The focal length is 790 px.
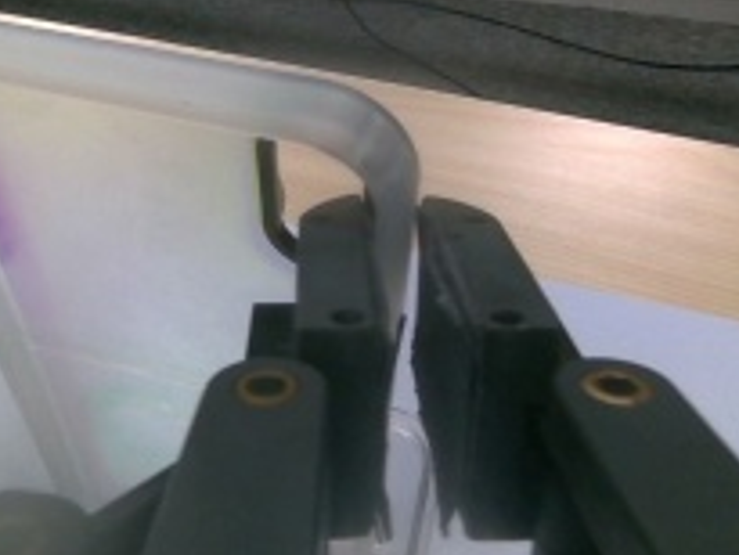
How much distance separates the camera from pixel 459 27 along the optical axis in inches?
56.79

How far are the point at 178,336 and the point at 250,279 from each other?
0.103 feet

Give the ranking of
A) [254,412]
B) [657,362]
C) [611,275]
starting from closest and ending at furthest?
[254,412] → [657,362] → [611,275]

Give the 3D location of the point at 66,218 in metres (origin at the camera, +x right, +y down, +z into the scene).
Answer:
(-0.041, -0.008, 0.103)

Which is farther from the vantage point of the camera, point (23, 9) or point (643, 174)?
point (23, 9)

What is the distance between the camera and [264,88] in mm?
79

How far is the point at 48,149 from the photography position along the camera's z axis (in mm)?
90

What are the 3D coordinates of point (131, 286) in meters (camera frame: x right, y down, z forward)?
(-0.037, 0.001, 0.122)

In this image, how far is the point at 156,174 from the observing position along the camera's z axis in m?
0.092

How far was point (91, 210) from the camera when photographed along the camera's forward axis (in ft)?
0.329

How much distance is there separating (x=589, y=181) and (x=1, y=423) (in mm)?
225

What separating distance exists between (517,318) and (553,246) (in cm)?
22.0

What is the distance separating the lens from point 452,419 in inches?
3.37

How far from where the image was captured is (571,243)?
29.4 cm

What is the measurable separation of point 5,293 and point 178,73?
0.067 metres

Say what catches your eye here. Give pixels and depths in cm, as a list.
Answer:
- translucent phone case (102, 232): 10.6 cm

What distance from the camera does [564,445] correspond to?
2.76 inches

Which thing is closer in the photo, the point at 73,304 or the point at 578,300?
the point at 73,304
